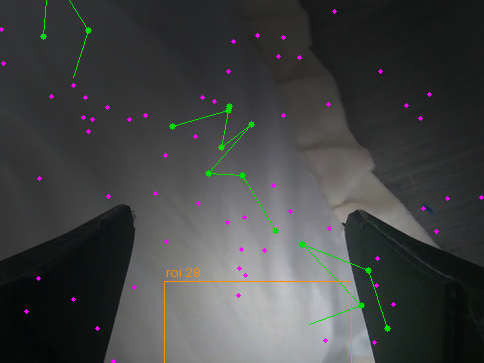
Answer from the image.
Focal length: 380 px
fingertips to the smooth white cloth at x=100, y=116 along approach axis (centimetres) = 10.7
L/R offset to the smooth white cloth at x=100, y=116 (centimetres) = 9.4 to the left
